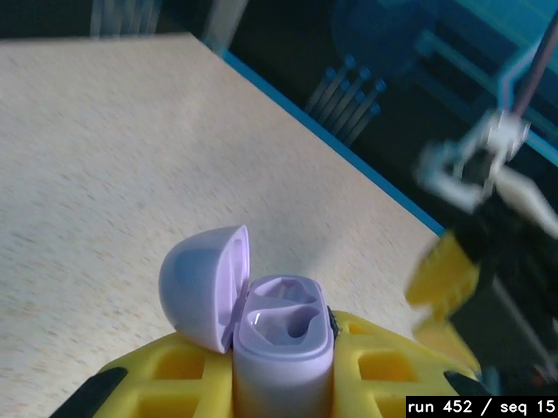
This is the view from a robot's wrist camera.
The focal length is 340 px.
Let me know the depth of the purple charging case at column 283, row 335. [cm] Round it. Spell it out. seven centimetres
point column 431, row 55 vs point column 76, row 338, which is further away point column 431, row 55
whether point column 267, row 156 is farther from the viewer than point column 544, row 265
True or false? true
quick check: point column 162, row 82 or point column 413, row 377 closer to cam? point column 413, row 377
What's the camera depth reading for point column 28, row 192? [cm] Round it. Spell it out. thirty-one centimetres
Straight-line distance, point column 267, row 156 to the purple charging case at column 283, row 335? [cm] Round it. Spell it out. forty-seven centimetres
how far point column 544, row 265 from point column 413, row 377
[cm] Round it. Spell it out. seventeen centimetres
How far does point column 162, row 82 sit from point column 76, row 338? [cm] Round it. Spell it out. forty-one centimetres
